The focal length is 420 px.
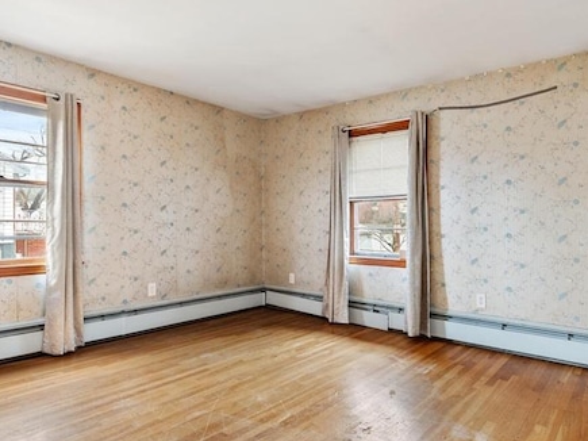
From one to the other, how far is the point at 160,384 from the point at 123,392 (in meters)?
0.24

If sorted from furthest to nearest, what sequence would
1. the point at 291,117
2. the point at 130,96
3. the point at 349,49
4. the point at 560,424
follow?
the point at 291,117 > the point at 130,96 > the point at 349,49 > the point at 560,424

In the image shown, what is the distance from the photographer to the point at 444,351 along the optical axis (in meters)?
3.70

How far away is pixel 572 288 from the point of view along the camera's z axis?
3.27m

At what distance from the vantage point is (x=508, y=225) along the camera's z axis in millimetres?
3617

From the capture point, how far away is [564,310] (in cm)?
331

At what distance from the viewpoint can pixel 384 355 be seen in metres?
3.65

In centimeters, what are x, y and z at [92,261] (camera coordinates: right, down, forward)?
(-188, 39, 416)

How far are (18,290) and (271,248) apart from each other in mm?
2829

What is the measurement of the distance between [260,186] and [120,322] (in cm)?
244

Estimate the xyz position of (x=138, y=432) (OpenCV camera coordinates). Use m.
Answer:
(-0.85, 1.17, 2.43)

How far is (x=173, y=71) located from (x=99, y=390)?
109 inches

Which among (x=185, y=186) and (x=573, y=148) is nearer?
(x=573, y=148)

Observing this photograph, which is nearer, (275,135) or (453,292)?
(453,292)

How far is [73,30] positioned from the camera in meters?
3.27

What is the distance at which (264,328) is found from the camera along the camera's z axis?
4.65 m

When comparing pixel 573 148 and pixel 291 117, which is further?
pixel 291 117

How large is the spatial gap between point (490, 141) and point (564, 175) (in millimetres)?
722

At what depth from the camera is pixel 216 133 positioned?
5240mm

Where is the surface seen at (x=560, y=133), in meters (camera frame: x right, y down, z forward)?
(2.27, -0.74, 3.31)

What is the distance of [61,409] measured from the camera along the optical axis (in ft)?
9.04

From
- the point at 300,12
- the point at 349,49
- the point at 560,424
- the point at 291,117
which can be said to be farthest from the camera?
the point at 291,117

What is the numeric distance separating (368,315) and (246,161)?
2.56m
